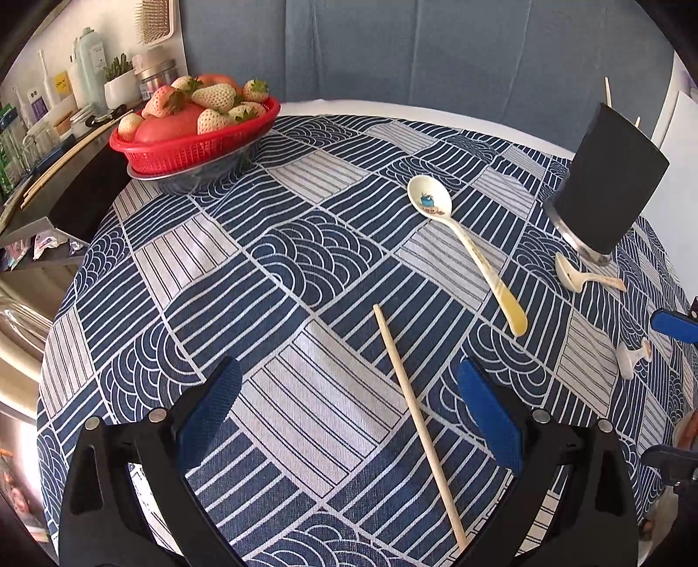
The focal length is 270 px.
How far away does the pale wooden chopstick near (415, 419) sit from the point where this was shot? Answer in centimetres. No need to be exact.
12 cm

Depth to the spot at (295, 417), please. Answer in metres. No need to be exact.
0.12 m

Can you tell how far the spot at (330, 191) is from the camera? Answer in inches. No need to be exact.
9 in

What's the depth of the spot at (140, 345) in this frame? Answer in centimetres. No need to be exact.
13 cm

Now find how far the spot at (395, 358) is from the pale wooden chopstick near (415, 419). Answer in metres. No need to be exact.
0.04 m

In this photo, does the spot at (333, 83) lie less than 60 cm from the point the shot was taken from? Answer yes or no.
yes

